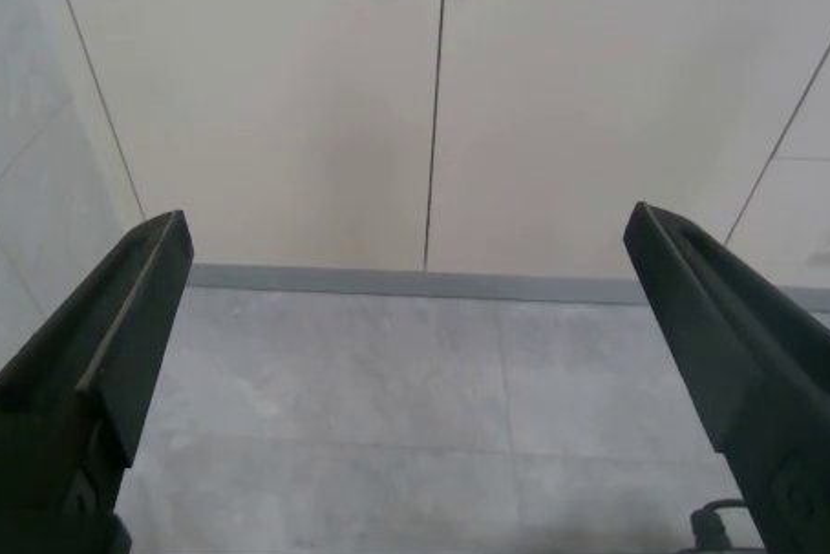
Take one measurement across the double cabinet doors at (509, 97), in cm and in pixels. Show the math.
True size ≈ 79.5 cm
Edges: (106, 97), (798, 97)
Apparent size = 798 - 106 = 692 px
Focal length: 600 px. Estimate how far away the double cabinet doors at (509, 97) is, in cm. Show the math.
Distance = focal length · true size / apparent size = 600 · 79.5 / 692 = 68.9 cm
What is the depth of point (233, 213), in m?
0.824
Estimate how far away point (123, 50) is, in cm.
65.9
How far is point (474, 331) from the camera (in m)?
0.941
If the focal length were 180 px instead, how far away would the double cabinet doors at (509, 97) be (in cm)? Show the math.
Distance = focal length · true size / apparent size = 180 · 79.5 / 692 = 20.7 cm
